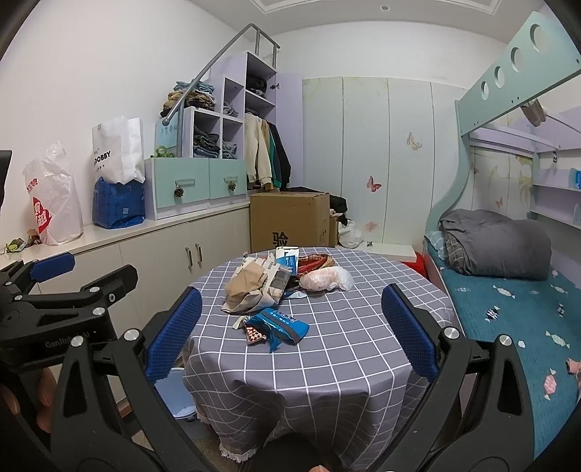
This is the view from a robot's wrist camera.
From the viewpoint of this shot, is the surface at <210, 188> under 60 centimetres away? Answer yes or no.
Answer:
no
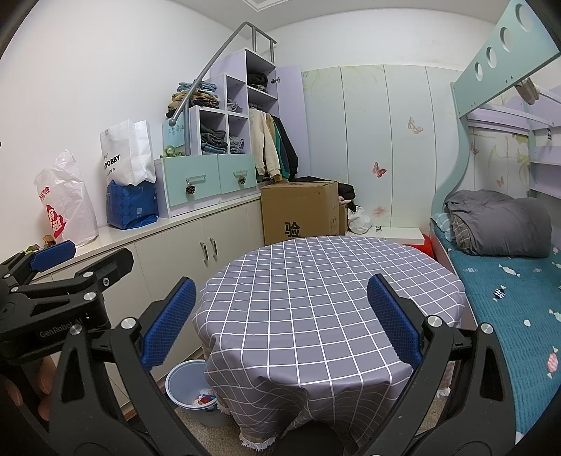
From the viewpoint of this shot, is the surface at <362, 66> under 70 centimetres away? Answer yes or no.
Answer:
no
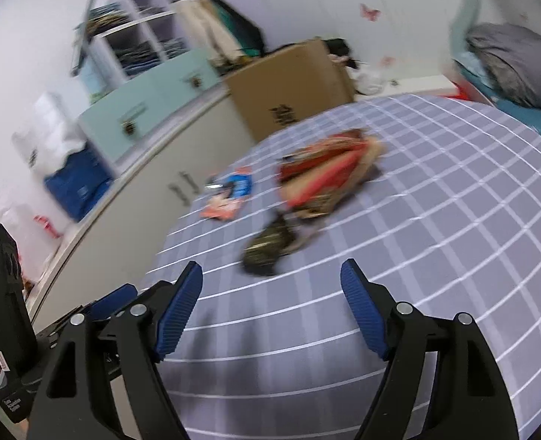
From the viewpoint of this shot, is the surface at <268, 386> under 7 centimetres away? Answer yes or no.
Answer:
no
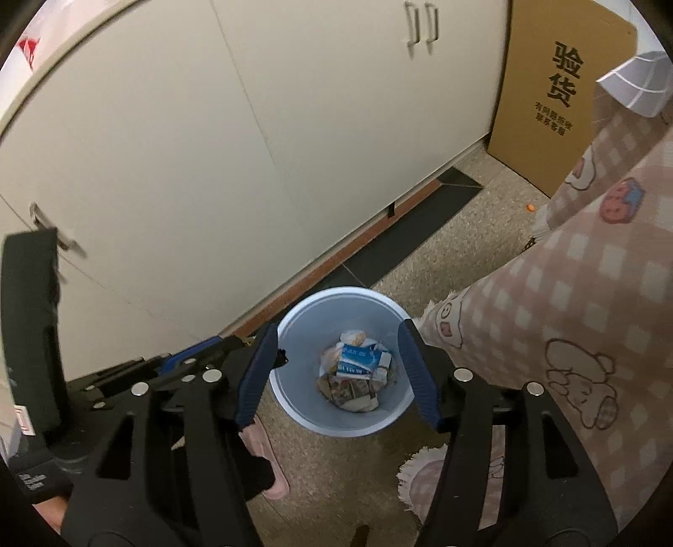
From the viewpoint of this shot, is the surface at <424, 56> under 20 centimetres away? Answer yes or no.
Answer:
no
